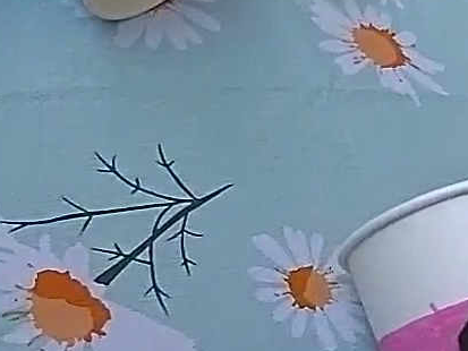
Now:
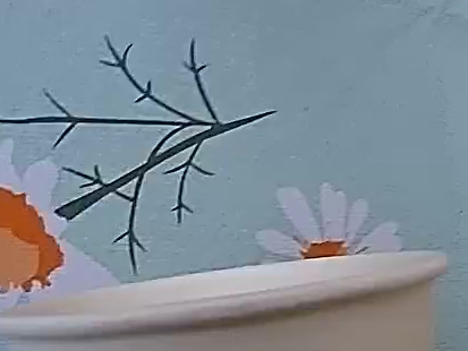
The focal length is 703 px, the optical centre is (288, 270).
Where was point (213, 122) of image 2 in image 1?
[191, 199]
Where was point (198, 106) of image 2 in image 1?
[177, 190]
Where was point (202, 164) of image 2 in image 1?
[192, 229]
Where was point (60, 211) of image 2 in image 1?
[98, 279]
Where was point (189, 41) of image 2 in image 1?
[155, 145]
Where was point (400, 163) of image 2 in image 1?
[335, 203]
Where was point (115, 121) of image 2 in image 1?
[120, 210]
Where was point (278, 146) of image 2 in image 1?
[242, 207]
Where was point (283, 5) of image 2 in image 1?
[215, 108]
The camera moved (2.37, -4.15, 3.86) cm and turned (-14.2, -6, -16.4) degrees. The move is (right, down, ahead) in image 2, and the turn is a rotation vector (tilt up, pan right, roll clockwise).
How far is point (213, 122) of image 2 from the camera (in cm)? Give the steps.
Match in image 1: (191, 199)
Lens distortion: small
Without the rotation = (191, 199) rotated by (14.2, 6, 16.4) degrees = (312, 2)
Disparity in y = 2 - 122 = -120 px
Pixels from centre = 2 - 270 = -268 px
Depth = (focal length × move down - pixels from centre × move ahead) / disparity = (703 × (-4.15) - (-268) × 3.86) / (-120) = (-2917.45 - (-1034.48)) / (-120) = -1882.97 / (-120) = 15.7 cm
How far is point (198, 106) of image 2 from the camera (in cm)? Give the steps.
Match in image 1: (177, 190)
Lens distortion: small
Without the rotation = (177, 190) rotated by (14.2, 6, 16.4) degrees = (300, -11)
Disparity in y = -11 - 106 = -117 px
Pixels from centre = -11 - 270 = -281 px
Depth = (focal length × move down - pixels from centre × move ahead) / disparity = (703 × (-4.15) - (-281) × 3.86) / (-117) = (-2917.45 - (-1084.66)) / (-117) = -1832.79 / (-117) = 15.7 cm
